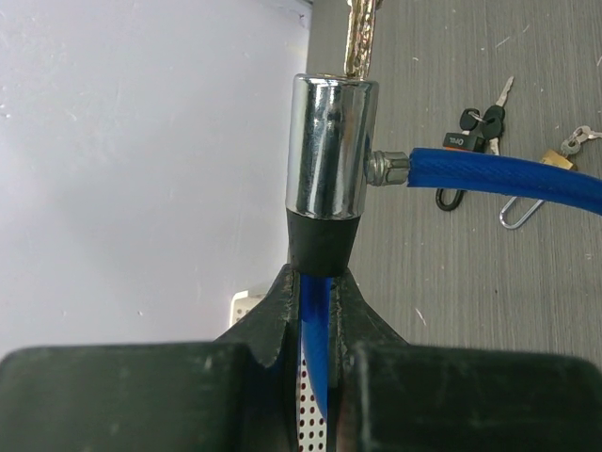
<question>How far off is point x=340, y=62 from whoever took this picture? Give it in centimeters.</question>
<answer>72.7 centimeters</answer>
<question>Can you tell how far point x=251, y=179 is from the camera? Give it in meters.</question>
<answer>0.773 meters</answer>
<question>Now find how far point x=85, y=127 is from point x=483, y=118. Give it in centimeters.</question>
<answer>57.3 centimeters</answer>
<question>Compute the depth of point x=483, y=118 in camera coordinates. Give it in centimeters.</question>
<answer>42.2 centimeters</answer>
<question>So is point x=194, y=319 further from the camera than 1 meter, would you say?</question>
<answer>Nope</answer>
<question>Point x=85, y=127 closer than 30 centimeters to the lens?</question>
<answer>Nope</answer>
